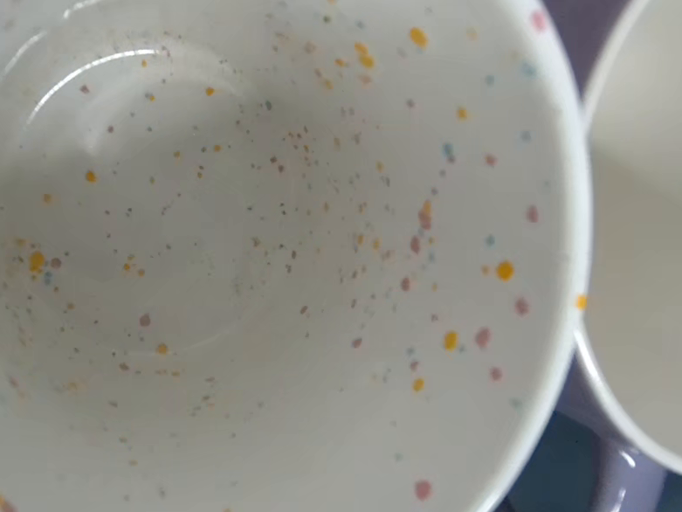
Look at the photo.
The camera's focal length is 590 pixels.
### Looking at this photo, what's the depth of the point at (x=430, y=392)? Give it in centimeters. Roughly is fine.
9 cm

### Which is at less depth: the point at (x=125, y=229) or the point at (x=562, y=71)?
The point at (x=562, y=71)

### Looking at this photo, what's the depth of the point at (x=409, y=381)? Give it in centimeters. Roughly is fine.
10 cm

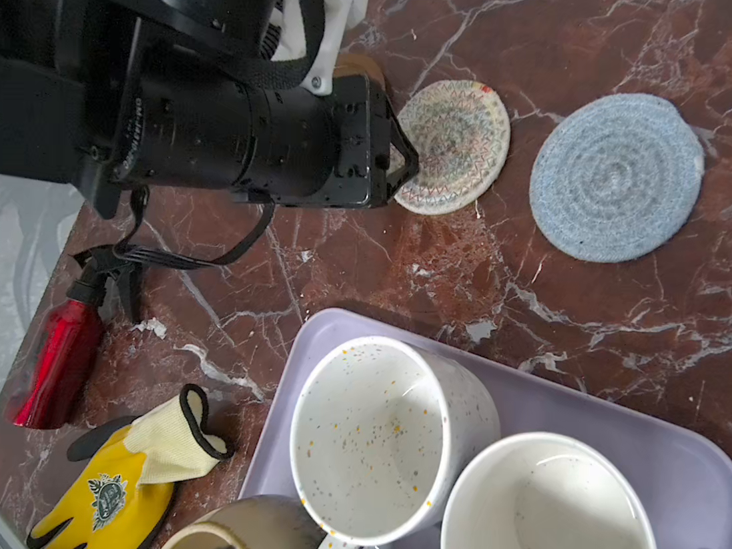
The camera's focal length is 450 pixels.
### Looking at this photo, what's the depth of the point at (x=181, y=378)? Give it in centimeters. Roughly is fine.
45 cm

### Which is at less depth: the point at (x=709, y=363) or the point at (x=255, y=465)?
The point at (x=709, y=363)

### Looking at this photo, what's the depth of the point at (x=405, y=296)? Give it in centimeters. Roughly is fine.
34 cm

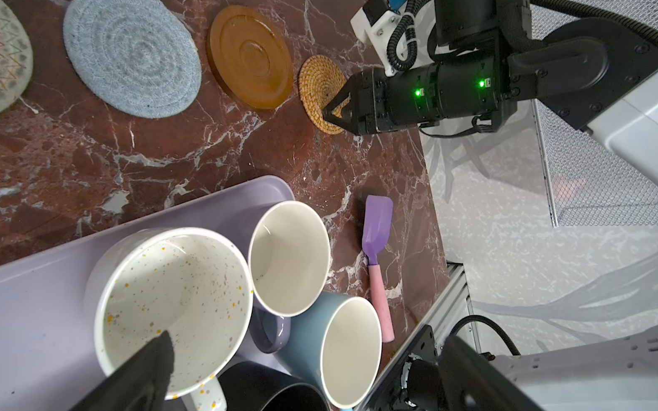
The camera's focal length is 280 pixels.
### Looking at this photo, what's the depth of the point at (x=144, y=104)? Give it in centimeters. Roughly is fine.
23 cm

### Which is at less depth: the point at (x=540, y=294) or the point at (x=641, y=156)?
The point at (x=641, y=156)

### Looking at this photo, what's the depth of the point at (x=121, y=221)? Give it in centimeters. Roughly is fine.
22 cm

